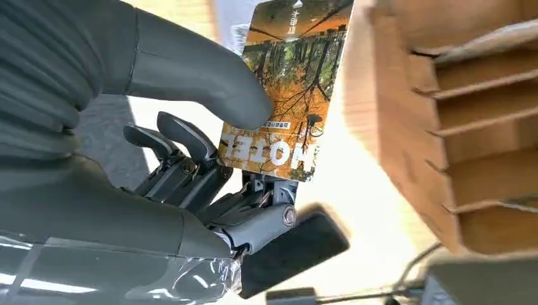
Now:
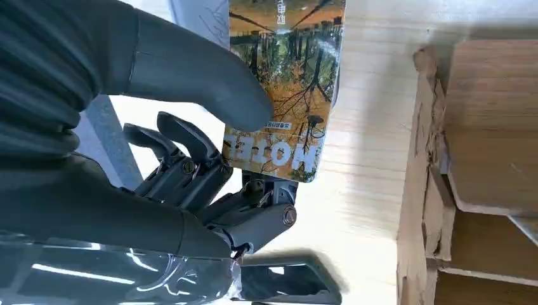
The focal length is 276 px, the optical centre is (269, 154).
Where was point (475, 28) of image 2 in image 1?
out of view
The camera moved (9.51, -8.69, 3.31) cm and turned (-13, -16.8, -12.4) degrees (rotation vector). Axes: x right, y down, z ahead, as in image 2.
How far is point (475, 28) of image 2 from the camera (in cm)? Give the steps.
Match in image 1: out of view, so can't triangulate
Depth by eye ≈ 11.9 cm
